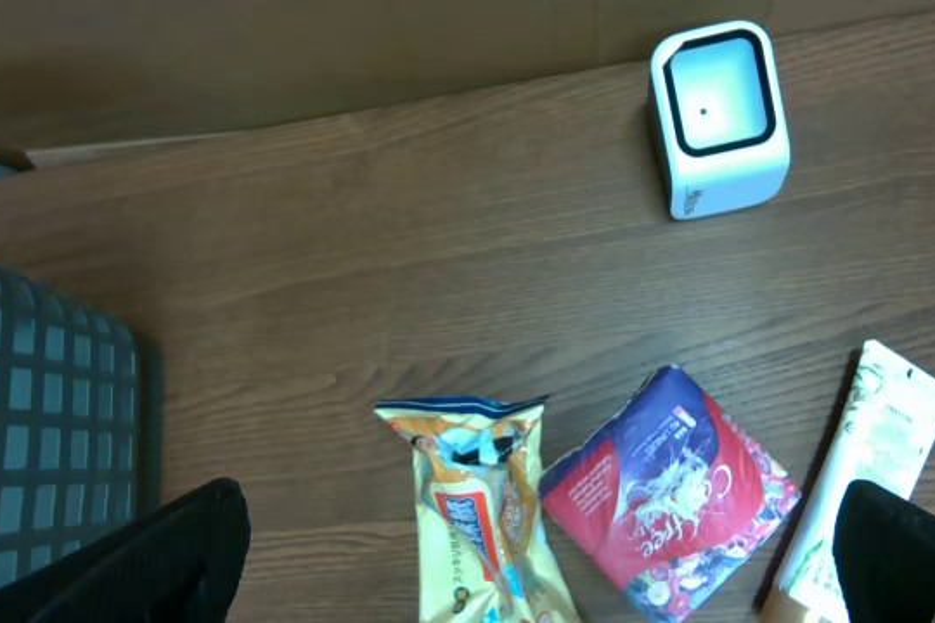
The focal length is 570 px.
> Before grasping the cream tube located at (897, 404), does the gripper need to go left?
No
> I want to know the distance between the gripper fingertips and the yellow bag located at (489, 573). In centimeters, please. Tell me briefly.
The gap is 33.6 cm.
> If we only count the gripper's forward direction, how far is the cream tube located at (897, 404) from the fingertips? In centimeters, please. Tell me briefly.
Estimated 25.2 cm.
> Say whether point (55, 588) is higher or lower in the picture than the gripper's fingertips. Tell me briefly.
In the picture, point (55, 588) appears lower than the gripper's fingertips.
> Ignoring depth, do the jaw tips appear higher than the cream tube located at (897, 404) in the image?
No.
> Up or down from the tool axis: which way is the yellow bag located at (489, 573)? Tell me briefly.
You'd move down.
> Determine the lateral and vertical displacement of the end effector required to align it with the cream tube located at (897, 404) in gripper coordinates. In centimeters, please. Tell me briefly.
It's 25.6 cm to the right and 15.7 cm down.
